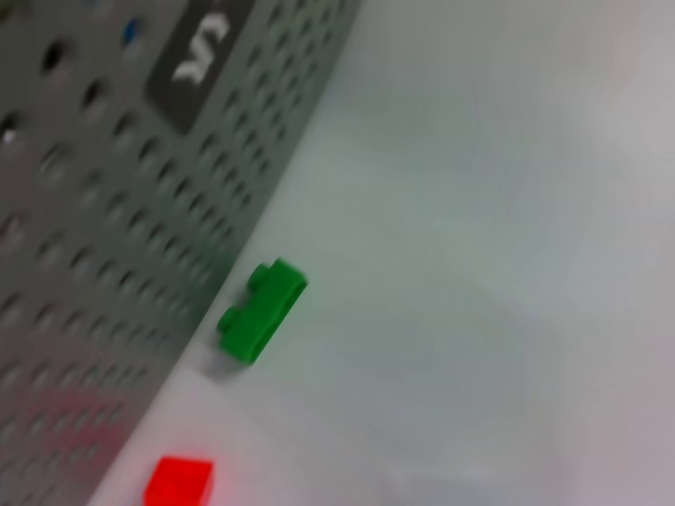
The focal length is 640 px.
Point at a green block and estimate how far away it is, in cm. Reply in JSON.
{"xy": [247, 327], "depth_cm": 18.5}
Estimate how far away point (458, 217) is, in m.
0.202
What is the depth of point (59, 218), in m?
0.089
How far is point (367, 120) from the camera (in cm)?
20.9
